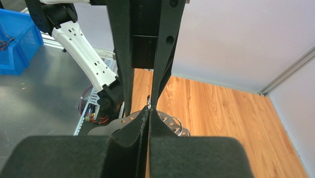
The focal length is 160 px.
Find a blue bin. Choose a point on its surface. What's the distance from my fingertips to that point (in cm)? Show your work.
Where the fingertips would meet: at (149, 109), depth ~ 14.9 cm
Blue bin: at (17, 41), depth ~ 51.0 cm
Forward = object depth - fingertip depth = 51.0 - 14.9 = 36.1 cm
Right of the fingertips ~ -44.1 cm
Down from the fingertips ~ -17.1 cm
Total distance = sqrt(forward**2 + right**2 + down**2) = sqrt(36.1**2 + (-44.1)**2 + (-17.1)**2) = 59.5 cm
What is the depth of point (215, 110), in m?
0.682
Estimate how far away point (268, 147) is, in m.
0.628
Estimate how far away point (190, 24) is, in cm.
62.8
